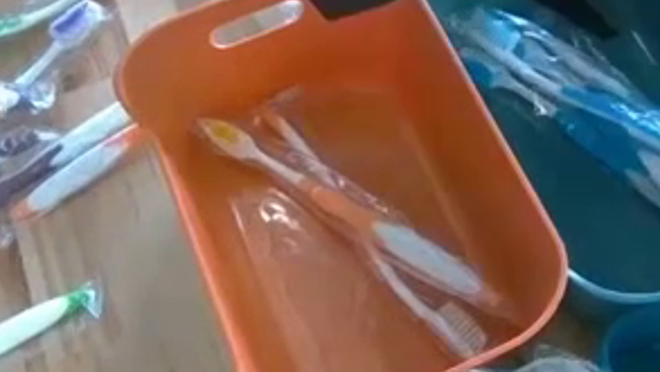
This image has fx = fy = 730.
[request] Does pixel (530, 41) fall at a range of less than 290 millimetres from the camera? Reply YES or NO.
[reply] NO
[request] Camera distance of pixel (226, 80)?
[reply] Looks like 389 millimetres.
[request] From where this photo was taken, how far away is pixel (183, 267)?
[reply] 389 millimetres, roughly.
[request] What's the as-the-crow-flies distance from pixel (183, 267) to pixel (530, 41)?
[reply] They're about 216 millimetres apart.
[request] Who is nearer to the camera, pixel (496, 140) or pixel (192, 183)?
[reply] Pixel (496, 140) is the nearer one.
